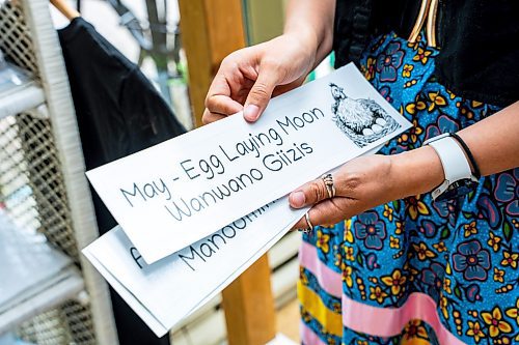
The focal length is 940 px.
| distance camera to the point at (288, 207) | 92.4 centimeters |
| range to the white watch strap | 90.1 centimeters |
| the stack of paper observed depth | 91.8 centimeters |
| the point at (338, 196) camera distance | 92.0 centimeters |
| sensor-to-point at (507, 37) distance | 88.7 centimeters |
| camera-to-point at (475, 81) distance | 90.7 centimeters |
